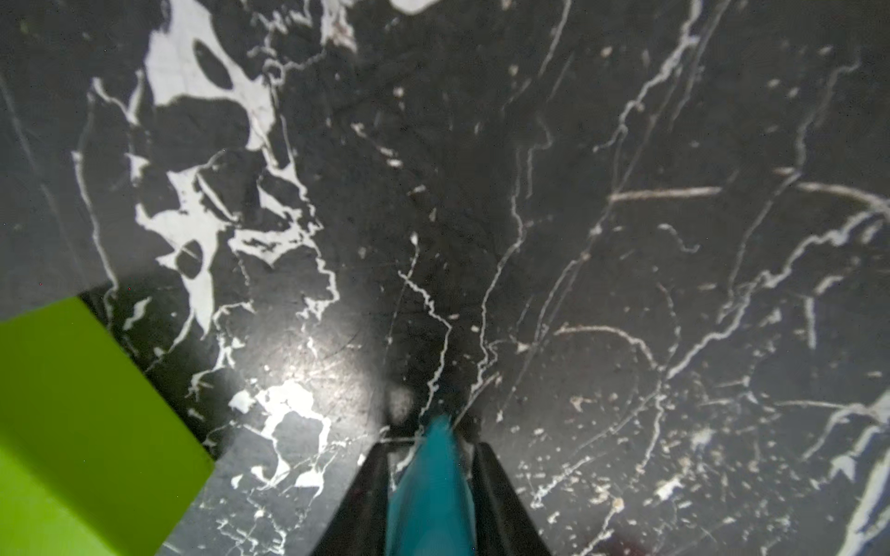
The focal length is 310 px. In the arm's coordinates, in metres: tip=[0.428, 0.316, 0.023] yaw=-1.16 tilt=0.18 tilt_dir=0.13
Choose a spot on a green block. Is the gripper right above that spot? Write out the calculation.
Green block: at (106, 468)
Going straight down, the gripper lands at: (435, 441)
Error right in the picture ≈ -0.079 m
Error up in the picture ≈ 0.015 m (measured parallel to the ground, though from here the point appears below the landing spot)
Picture right, in the arm's axes = (cos(yaw), sin(yaw)) = (cos(-1.16), sin(-1.16)) = (0.399, -0.917)
Picture up, in the arm's axes = (-sin(yaw), cos(yaw)) = (0.917, 0.399)
Move = error right × picture right + error up × picture up = -0.079 × (0.399, -0.917) + 0.015 × (0.917, 0.399) = (-0.018, 0.078) m
Goal = tip + move = (0.428, 0.316) + (-0.018, 0.078) = (0.410, 0.394) m
Length of the move = √((-0.018)² + 0.078²) = 0.080 m
Lined up (within 0.02 m)? 0.080 ≥ 0.02, so no
